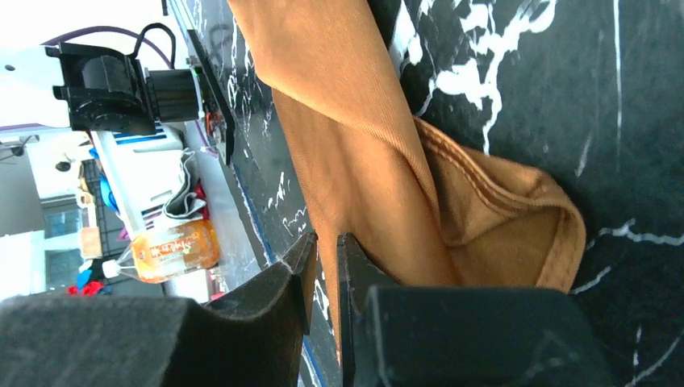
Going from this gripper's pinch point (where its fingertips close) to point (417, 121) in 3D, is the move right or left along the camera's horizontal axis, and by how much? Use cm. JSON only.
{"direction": "right", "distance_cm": 3.2}

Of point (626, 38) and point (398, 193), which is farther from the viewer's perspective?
point (398, 193)

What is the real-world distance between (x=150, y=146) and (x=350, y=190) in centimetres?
72.8

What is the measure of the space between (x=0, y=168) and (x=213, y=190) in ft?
2.077

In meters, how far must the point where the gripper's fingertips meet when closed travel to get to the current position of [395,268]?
0.043

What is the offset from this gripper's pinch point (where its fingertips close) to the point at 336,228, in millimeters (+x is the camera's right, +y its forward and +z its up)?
(5, 9, 3)

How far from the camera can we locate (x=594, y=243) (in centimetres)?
7.9

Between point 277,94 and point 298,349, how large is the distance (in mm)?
141

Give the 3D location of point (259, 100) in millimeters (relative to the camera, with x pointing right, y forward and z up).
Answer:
(-64, 270, 75)

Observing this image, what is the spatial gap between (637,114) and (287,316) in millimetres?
81

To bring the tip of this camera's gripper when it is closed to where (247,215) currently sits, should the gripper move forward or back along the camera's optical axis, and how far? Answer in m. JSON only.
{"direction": "forward", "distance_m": 0.240}

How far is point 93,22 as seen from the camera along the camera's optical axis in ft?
1.858

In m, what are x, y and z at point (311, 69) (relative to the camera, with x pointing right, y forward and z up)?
(-0.012, 0.131, 0.048)

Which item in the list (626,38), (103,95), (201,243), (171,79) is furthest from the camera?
(201,243)

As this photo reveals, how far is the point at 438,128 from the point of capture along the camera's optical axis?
114 millimetres

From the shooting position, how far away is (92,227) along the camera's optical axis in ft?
7.204

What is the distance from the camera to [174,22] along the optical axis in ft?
1.882

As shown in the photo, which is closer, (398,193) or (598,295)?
(598,295)

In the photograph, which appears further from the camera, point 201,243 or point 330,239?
point 201,243

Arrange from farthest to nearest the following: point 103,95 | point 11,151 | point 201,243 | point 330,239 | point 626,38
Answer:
point 11,151 → point 201,243 → point 103,95 → point 330,239 → point 626,38

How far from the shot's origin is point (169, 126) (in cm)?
78.8

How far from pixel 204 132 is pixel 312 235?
1.540ft

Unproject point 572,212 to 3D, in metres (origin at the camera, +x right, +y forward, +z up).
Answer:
(0.052, 0.078, -0.003)

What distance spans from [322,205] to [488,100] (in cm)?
9.3

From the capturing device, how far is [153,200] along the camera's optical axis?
743mm

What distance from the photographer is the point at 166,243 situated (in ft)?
2.204

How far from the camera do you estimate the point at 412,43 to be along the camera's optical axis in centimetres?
11.6
